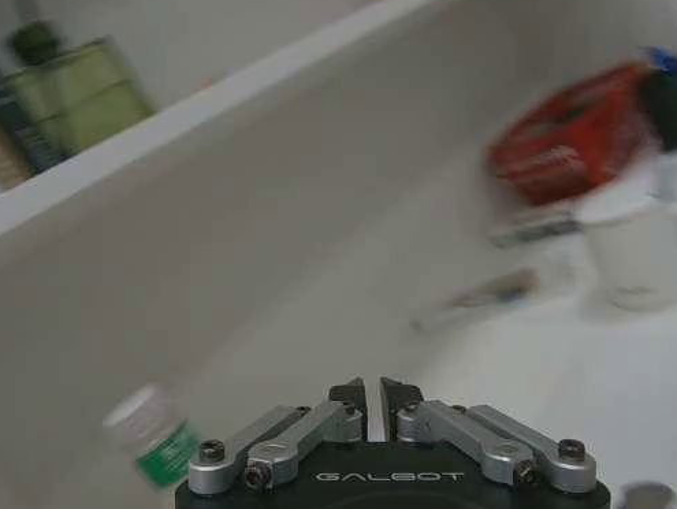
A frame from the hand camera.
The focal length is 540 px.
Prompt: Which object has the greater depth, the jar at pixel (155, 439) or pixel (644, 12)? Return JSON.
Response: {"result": "pixel (644, 12)"}

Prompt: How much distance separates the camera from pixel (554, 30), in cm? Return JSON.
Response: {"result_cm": 85.5}

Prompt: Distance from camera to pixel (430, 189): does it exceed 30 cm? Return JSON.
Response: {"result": true}

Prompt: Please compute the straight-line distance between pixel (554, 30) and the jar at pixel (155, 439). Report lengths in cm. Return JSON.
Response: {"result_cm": 84.0}

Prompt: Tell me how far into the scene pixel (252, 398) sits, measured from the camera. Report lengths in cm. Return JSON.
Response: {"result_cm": 56.2}

